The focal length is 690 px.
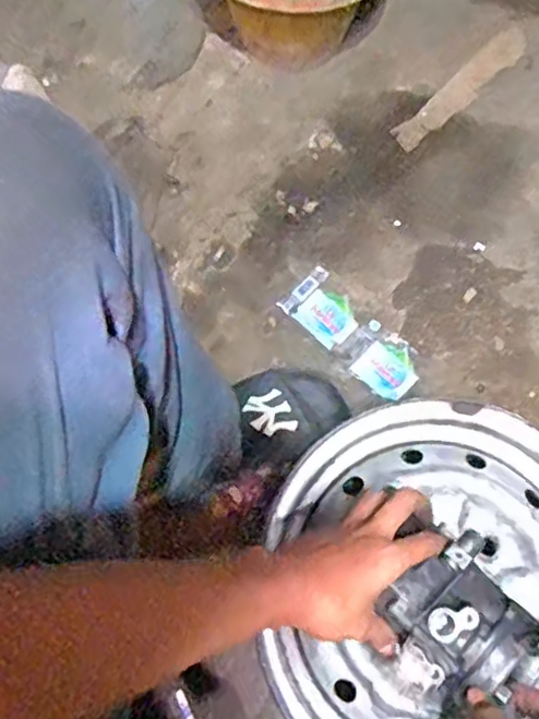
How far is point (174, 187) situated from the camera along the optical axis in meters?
0.903

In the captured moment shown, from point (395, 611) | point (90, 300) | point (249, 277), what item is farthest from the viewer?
point (249, 277)

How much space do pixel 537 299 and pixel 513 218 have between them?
4.56 inches

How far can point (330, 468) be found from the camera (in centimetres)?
67.5

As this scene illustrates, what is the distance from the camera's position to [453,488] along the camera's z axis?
0.651 metres

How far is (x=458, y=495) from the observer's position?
650mm

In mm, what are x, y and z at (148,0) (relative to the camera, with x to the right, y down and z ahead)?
(-171, -511, 990)

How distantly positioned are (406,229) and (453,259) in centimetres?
7.2

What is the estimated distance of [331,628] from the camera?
47.8 cm

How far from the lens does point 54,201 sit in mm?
334

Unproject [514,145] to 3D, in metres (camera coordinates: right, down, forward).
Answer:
(0.334, -0.292, 0.914)

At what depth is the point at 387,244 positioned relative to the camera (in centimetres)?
87.9

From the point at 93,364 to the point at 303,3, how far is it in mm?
641

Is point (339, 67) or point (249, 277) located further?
point (339, 67)

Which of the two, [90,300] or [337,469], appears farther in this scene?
[337,469]

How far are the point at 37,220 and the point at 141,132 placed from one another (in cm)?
63.6

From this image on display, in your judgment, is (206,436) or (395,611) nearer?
(395,611)

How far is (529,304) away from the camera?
848 millimetres

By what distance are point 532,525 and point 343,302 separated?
35.4 centimetres

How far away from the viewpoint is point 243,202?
2.967 ft

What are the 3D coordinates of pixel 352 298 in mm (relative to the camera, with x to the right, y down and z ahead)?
(105, -77, 857)

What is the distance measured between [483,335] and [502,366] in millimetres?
44

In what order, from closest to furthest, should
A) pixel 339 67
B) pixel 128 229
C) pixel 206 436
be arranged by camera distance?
pixel 128 229 → pixel 206 436 → pixel 339 67
